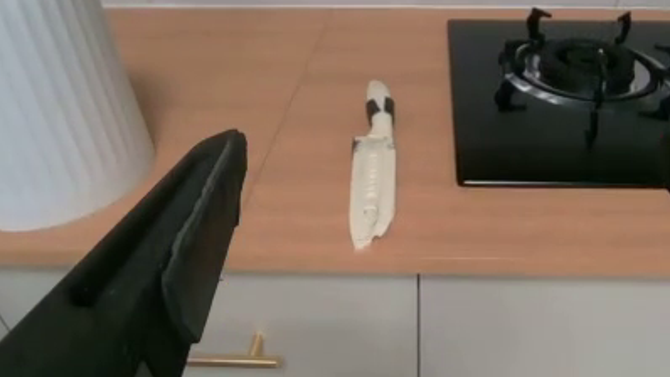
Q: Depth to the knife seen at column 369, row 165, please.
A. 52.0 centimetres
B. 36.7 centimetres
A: A
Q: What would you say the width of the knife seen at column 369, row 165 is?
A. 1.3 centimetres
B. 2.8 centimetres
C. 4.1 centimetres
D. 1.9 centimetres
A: C
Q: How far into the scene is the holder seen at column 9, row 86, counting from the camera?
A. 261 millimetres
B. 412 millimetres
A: B
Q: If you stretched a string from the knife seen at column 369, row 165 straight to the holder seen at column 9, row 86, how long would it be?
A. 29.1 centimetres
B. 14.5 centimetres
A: A
